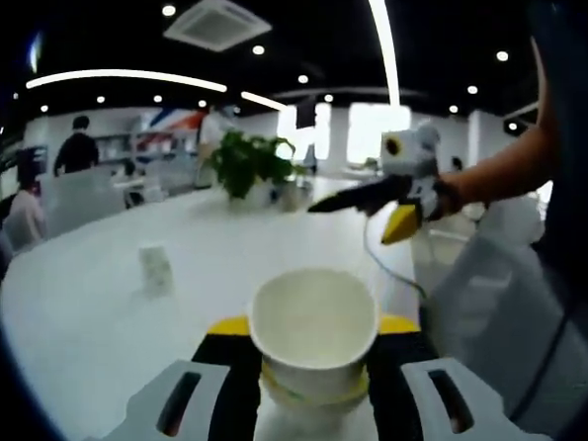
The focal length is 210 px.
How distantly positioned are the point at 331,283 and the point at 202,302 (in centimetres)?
24.9

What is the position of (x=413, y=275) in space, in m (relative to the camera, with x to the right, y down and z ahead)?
(0.232, 0.106, 0.353)

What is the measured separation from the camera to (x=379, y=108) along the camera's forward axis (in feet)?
14.914

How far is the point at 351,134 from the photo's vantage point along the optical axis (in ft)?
16.790

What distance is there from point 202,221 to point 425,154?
0.649m

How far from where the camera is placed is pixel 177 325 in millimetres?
228

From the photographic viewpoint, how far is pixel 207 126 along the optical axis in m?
1.364

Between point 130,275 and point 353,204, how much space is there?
1.468ft

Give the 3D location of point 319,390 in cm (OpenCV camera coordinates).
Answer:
(1.1, 8.1, 7.6)

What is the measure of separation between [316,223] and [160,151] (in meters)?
5.381

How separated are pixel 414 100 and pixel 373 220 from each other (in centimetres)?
524.2

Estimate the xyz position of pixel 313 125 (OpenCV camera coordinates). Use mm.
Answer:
(183, -934, 1908)

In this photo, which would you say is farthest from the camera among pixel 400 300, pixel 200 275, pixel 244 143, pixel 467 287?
pixel 244 143

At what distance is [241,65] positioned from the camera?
331.3 centimetres

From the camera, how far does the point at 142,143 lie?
3.882m

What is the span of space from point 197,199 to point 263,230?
2.007 ft

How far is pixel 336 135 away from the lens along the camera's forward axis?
209.54 inches

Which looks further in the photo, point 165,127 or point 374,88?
point 165,127

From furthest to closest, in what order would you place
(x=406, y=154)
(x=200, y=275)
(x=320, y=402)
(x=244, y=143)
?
(x=244, y=143) > (x=200, y=275) > (x=406, y=154) > (x=320, y=402)

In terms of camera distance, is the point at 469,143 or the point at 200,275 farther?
the point at 469,143

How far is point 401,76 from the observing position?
122.31 inches

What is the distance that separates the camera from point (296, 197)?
0.778 m
